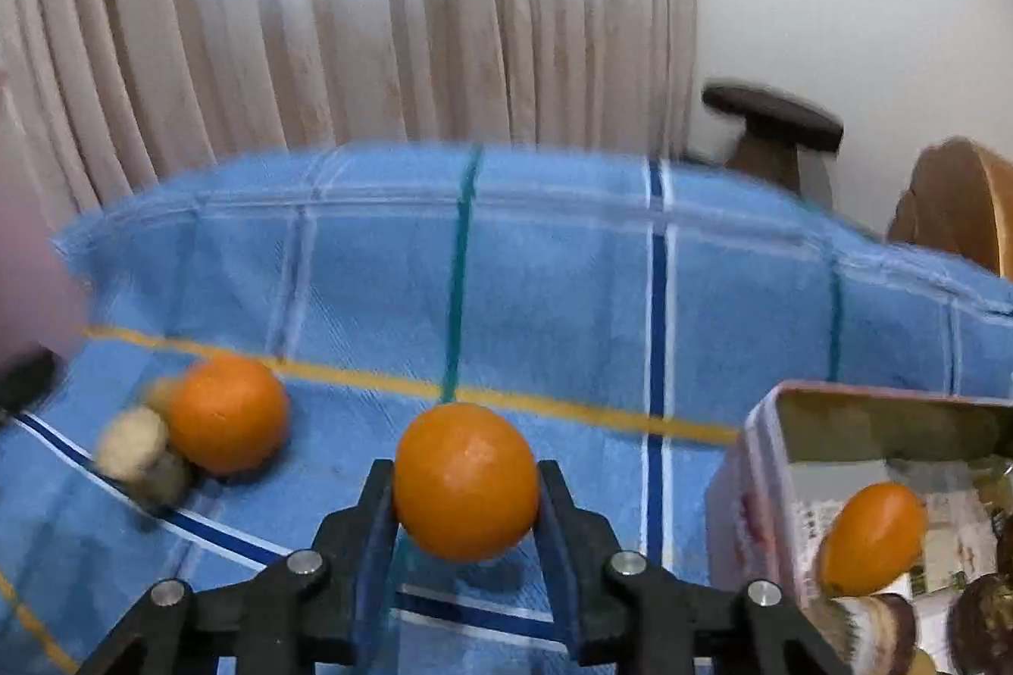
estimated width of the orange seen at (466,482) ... 3.3 centimetres
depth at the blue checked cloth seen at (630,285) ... 16.5 centimetres
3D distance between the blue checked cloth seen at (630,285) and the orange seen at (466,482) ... 10.7 centimetres
